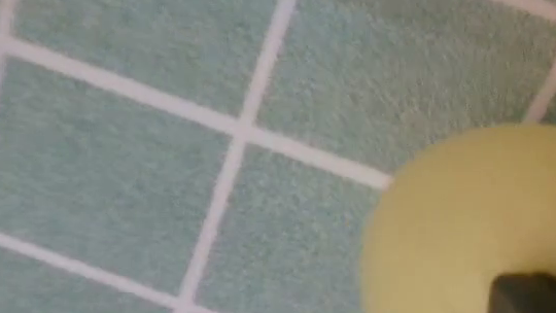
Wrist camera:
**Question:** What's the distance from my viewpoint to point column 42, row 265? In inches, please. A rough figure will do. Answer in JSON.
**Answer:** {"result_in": 7}

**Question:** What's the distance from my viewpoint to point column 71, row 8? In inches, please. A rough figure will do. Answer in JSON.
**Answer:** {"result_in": 7}

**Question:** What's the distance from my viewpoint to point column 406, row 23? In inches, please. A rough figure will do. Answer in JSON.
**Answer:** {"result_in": 6}

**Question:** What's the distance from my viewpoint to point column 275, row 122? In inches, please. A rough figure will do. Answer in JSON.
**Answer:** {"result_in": 7}

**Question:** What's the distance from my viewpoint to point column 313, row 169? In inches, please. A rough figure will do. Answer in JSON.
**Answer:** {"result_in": 7}

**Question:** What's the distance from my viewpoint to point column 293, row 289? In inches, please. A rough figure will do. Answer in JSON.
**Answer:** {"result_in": 7}

